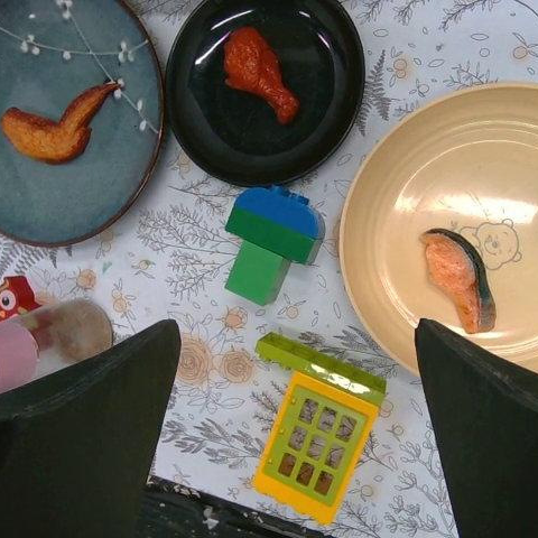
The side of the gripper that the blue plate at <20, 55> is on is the left.
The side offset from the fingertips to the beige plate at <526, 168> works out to 15.0 cm to the right.
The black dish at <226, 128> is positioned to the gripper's left.
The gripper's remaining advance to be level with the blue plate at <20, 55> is 29.3 cm.
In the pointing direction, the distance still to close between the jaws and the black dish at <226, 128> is 21.9 cm.
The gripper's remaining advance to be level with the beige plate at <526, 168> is 15.9 cm.
